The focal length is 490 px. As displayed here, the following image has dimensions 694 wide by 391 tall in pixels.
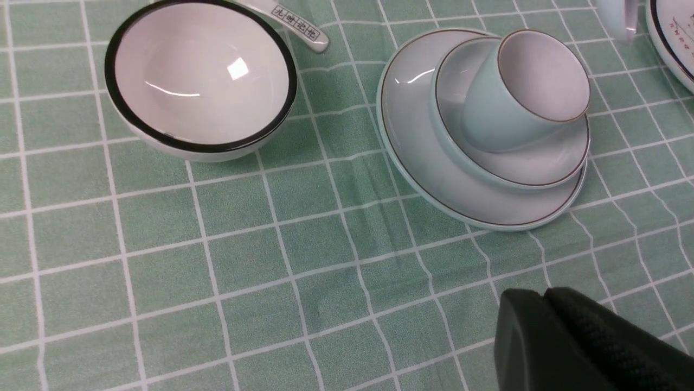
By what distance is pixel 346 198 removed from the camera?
1.168 ft

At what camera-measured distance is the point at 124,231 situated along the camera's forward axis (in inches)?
12.07

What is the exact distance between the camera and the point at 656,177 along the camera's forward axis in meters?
0.448

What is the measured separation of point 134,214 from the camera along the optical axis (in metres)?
0.312

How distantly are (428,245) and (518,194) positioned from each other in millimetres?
79

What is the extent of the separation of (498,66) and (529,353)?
0.864 ft

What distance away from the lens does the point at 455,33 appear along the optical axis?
0.419 metres

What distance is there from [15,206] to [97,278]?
6.7cm

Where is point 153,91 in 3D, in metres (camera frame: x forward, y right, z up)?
(0.308, -0.122, 0.069)

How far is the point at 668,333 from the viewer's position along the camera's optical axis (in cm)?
38.8

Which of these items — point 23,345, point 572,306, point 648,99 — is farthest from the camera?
point 648,99

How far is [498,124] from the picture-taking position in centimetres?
33.9

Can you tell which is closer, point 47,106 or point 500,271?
point 47,106

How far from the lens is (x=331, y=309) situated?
323mm

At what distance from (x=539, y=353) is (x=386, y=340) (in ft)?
0.795

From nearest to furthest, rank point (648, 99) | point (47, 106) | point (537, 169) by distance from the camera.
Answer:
point (47, 106), point (537, 169), point (648, 99)

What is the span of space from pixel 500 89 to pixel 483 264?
0.128 m

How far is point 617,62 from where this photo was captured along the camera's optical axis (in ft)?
1.615

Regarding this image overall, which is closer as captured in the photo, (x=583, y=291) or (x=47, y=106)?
(x=47, y=106)

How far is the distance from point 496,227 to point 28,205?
30.8 centimetres

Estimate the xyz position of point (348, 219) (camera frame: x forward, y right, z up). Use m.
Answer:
(0.350, 0.000, -0.013)

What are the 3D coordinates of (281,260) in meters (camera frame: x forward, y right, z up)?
(0.326, -0.045, -0.040)

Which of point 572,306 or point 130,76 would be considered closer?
point 572,306
